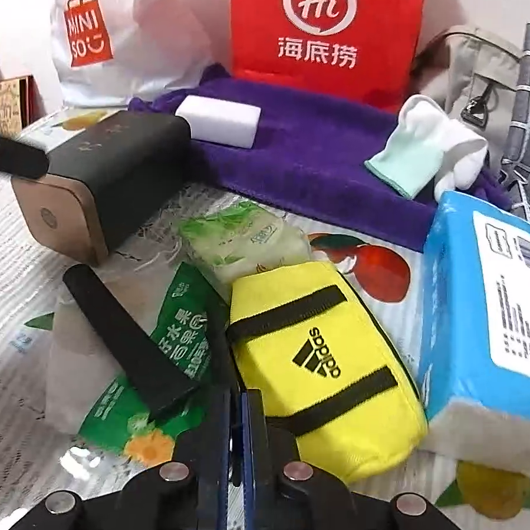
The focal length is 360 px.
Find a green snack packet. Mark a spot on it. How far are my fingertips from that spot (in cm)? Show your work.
Where the fingertips would meet: pixel (238, 406), depth ~ 12.9 cm
Green snack packet: pixel (245, 240), depth ~ 19.6 cm
Ahead = object depth - fingertip depth = 19.6 - 12.9 = 6.7 cm
Right of the fingertips ~ 0.4 cm
Down from the fingertips ~ -7.2 cm
Distance = sqrt(ahead**2 + right**2 + down**2) = sqrt(6.7**2 + 0.4**2 + (-7.2)**2) = 9.8 cm
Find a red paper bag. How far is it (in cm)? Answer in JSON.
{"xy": [325, 5], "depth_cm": 29.3}
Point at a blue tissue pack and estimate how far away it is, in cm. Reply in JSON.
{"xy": [506, 331], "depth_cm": 12.8}
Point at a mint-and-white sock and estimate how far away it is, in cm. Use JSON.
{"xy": [422, 157], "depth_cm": 27.0}
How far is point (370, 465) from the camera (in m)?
0.119
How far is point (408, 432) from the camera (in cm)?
12.1
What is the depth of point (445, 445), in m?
0.140
